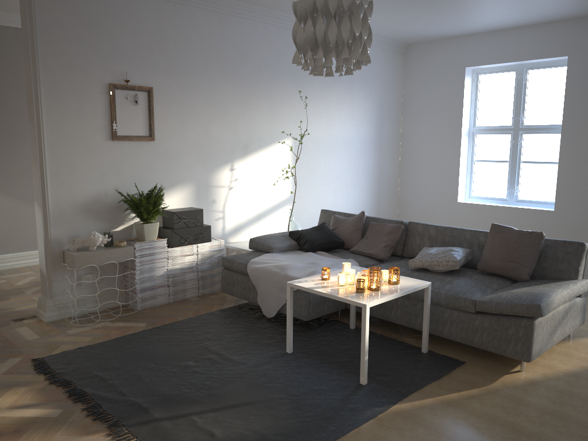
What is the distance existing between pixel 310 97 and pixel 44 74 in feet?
9.61

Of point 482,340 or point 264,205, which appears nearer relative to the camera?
point 482,340

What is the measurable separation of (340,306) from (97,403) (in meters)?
2.00

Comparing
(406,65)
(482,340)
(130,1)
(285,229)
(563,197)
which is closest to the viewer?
(482,340)

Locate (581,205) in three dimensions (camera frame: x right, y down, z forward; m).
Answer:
(3.19, -0.26, 5.66)

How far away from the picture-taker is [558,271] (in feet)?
12.1

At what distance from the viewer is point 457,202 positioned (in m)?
6.72

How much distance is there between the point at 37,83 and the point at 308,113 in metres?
2.95

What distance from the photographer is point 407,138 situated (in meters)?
7.16

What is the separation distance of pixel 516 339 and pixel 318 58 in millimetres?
2164

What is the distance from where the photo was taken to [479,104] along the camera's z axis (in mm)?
6628

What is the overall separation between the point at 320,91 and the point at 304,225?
1.59 m

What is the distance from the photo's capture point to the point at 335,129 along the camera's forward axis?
626 cm

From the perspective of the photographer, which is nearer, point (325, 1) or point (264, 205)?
point (325, 1)

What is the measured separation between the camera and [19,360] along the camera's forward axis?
11.0 feet

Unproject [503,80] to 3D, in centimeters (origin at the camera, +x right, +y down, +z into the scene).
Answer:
(262, -185, 637)

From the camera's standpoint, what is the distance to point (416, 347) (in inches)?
142

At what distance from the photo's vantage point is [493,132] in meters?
6.51

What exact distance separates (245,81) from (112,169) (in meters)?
1.69

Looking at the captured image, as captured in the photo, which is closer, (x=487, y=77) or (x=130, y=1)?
(x=130, y=1)

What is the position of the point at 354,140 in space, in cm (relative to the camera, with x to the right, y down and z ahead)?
(78, -113, 654)

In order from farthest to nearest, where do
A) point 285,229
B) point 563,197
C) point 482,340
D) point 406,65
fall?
point 406,65
point 563,197
point 285,229
point 482,340

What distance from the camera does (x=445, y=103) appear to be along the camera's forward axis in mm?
6691
